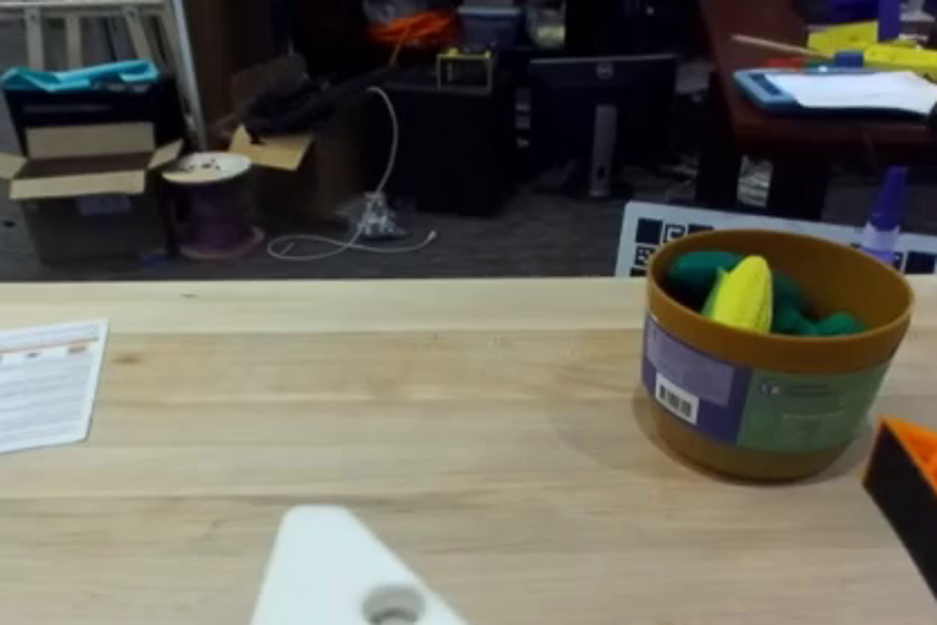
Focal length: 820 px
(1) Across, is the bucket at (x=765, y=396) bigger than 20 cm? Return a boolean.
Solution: false
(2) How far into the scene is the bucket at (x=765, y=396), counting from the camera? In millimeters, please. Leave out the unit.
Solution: 416
